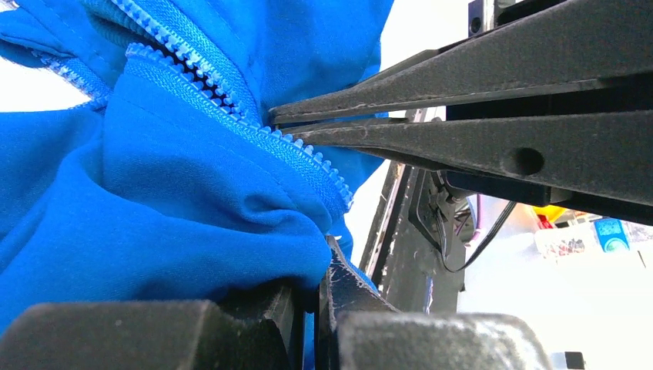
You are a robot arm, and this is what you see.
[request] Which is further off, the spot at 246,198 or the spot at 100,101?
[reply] spot at 100,101
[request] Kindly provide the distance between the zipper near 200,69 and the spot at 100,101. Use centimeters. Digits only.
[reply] 8.3
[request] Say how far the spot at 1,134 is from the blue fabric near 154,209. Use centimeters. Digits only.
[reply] 7.2
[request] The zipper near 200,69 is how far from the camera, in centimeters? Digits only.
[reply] 8.9
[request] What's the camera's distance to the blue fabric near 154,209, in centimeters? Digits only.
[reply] 8.5
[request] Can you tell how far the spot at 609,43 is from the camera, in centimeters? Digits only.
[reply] 6.9
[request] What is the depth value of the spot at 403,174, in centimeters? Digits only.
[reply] 34.5
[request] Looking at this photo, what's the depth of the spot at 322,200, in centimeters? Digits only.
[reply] 10.2
